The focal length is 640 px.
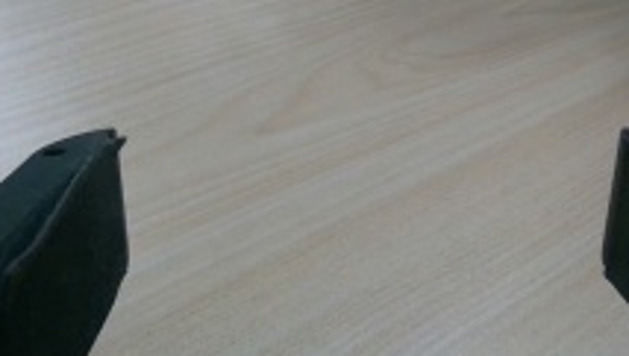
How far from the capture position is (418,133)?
251 millimetres

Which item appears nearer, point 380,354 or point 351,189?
point 380,354

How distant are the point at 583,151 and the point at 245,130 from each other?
0.431 feet

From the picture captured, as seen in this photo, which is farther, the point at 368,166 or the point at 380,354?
the point at 368,166

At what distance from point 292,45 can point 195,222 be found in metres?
0.121

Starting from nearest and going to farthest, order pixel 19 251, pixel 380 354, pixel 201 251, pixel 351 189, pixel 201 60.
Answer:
pixel 19 251, pixel 380 354, pixel 201 251, pixel 351 189, pixel 201 60

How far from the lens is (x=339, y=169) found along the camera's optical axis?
232 mm

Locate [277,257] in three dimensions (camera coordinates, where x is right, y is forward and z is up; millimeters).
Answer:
(-11, 199, -24)

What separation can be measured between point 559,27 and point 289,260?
213 mm

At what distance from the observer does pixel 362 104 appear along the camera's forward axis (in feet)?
0.866

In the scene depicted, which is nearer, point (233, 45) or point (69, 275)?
point (69, 275)

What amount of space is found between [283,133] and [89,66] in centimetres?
9.6

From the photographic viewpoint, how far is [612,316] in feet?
0.621

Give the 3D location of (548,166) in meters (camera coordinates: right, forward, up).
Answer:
(0.087, 0.239, 0.005)

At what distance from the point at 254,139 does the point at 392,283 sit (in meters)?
0.081

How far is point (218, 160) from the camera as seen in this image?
232mm

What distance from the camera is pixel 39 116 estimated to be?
0.245 m

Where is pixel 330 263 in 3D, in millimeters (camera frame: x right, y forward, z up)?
(5, 199, -26)

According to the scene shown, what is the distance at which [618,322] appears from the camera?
0.616 ft

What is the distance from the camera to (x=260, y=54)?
290mm

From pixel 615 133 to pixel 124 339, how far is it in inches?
7.93

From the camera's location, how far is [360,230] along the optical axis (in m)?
0.209

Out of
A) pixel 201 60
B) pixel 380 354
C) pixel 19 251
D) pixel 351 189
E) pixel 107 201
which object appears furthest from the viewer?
pixel 201 60
